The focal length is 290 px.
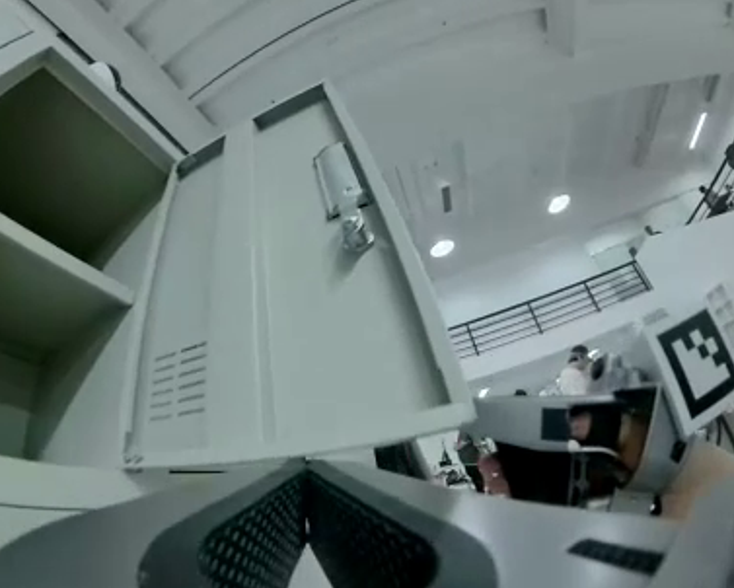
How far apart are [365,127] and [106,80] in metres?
1.417

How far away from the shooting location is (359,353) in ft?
0.585

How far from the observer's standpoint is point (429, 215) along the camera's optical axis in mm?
4980

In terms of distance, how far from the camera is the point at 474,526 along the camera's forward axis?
0.180ft

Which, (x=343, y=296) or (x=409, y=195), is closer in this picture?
(x=343, y=296)

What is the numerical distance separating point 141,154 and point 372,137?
1.451m

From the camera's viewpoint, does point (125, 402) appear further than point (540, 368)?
No

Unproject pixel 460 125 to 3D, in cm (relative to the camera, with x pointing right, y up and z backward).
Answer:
(56.6, 96.9, -160.7)

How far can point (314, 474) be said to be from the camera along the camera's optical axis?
0.094m

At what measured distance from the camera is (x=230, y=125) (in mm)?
1288

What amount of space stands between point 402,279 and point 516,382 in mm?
7094

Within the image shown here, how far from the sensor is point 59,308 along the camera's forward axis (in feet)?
0.757

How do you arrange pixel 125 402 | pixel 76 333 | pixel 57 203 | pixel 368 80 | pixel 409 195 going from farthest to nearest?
pixel 409 195
pixel 368 80
pixel 57 203
pixel 76 333
pixel 125 402

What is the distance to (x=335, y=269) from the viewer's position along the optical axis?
20.9 centimetres

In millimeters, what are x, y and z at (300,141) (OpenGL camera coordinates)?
(-67, 170, -300)

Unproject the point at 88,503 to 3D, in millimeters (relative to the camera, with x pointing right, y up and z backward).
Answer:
(-186, -148, -117)

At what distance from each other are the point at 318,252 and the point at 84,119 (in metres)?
0.398

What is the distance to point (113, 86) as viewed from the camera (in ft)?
0.966

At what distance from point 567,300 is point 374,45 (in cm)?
676.6

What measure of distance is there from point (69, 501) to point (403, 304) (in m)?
0.266

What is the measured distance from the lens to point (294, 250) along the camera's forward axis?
22.3cm

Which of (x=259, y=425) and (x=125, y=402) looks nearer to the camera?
(x=259, y=425)

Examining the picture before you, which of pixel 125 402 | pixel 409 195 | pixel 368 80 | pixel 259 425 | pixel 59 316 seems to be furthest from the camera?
pixel 409 195
